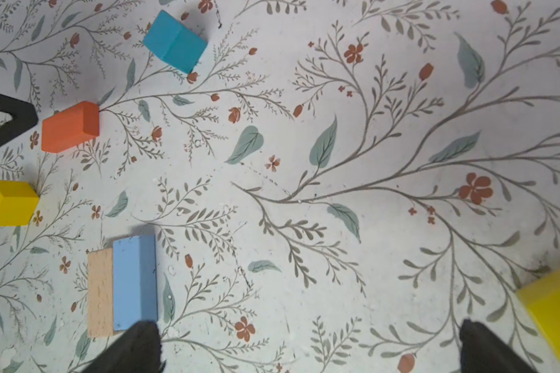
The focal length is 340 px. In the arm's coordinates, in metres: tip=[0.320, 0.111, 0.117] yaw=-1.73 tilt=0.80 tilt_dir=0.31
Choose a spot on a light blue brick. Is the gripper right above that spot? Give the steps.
Light blue brick: pixel (135, 281)
Spot straight below the gripper: (385, 287)
Error right in the image ~ -0.177 m
Error up in the image ~ -0.003 m
Image right, in the arm's axes = (cos(yaw), sin(yaw)) = (cos(-1.73), sin(-1.73)) = (-0.159, -0.987)
Image up, in the arm's axes = (-sin(yaw), cos(yaw)) = (0.987, -0.159)
Move = error right * image right + error up * image up = -0.177 * (-0.159, -0.987) + (-0.003) * (0.987, -0.159) = (0.025, 0.175) m
Target = tip + move = (0.320, 0.111) + (0.025, 0.175) = (0.345, 0.286) m
Distance to move = sqrt(0.025**2 + 0.175**2) = 0.177 m
Lined up (within 0.02 m)? 0.177 >= 0.02, so no
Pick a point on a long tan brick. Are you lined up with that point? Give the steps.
Long tan brick: pixel (100, 292)
Spot straight below the gripper: (385, 287)
Error right in the image ~ -0.213 m
Error up in the image ~ -0.013 m
Image right, in the arm's axes = (cos(yaw), sin(yaw)) = (cos(-1.73), sin(-1.73)) = (-0.159, -0.987)
Image up, in the arm's axes = (-sin(yaw), cos(yaw)) = (0.987, -0.159)
Move = error right * image right + error up * image up = -0.213 * (-0.159, -0.987) + (-0.013) * (0.987, -0.159) = (0.021, 0.212) m
Target = tip + move = (0.320, 0.111) + (0.021, 0.212) = (0.341, 0.323) m
Distance to move = sqrt(0.021**2 + 0.212**2) = 0.213 m
Lined up (within 0.02 m)? 0.213 >= 0.02, so no
